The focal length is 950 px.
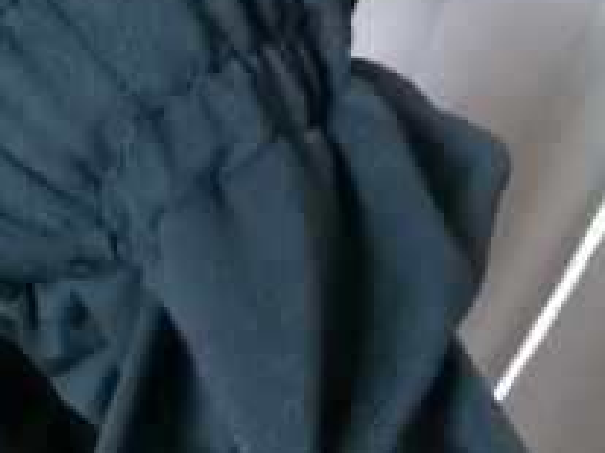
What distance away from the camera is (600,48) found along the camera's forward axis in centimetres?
79.5

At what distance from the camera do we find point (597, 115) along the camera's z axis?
817 millimetres

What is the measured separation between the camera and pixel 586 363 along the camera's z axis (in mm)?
928

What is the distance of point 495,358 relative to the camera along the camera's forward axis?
1022 mm

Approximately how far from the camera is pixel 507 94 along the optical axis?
0.88 meters

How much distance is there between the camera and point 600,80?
80.5 centimetres

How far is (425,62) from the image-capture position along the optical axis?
0.95 metres

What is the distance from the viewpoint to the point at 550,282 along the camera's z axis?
92.7 centimetres
